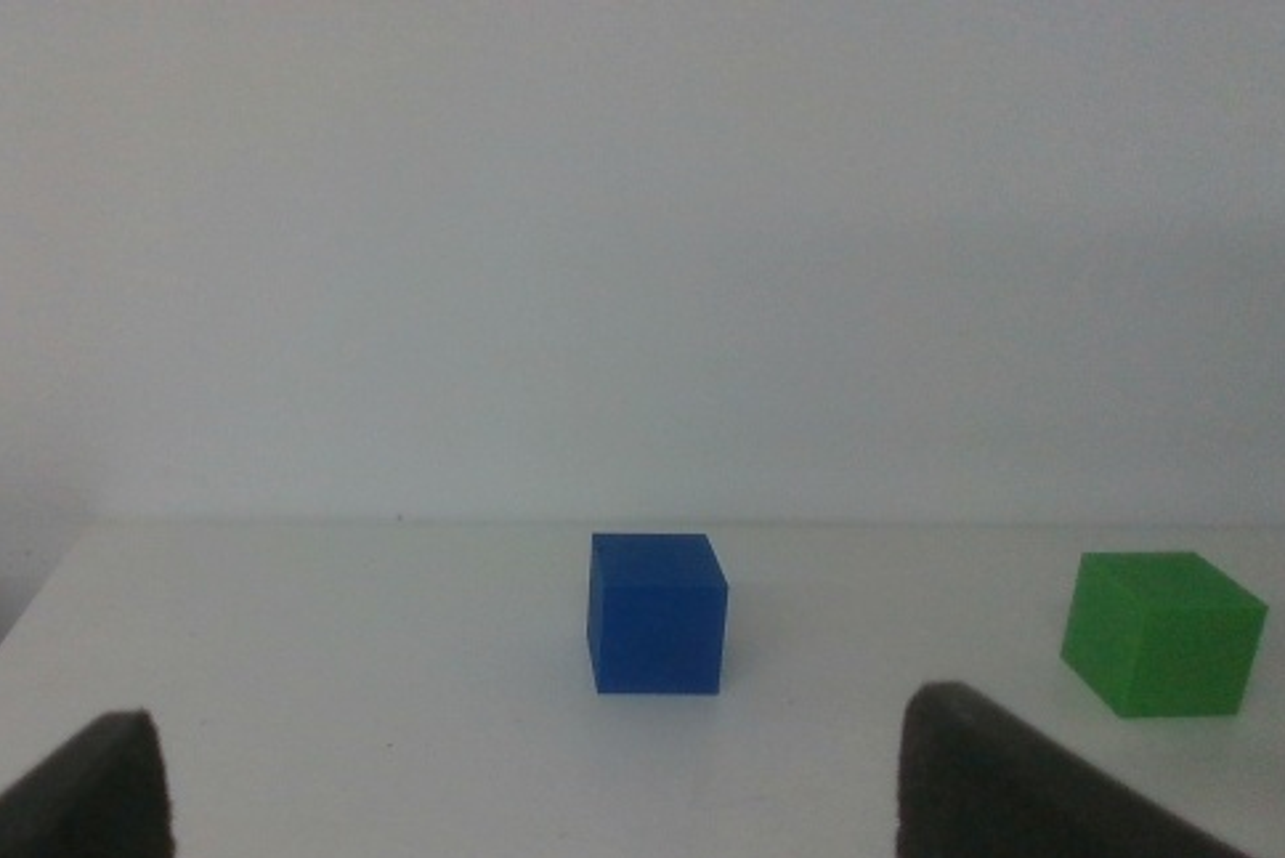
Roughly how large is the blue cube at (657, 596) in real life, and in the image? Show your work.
Physical size: about 7.0 cm
Opposite edges: (655, 690), (659, 534)
Size in pixels = sqrt((659 - 655)^2 + (690 - 534)^2) = 156 px
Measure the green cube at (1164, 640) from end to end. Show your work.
Physical size: about 6.8 cm
Opposite edges: (1164, 553), (1164, 715)
Size in pixels = 715 - 553 = 162 px
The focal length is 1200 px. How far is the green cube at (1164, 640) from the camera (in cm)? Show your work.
Depth = focal length * physical size / size in pixels = 1200 * 6.8 / 162 = 50.4 cm
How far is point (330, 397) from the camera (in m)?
0.636
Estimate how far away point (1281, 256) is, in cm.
60.5
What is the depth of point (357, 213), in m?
0.598
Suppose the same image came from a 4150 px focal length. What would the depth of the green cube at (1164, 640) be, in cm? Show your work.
Depth = focal length * physical size / size in pixels = 4150 * 6.8 / 162 = 174.2 cm
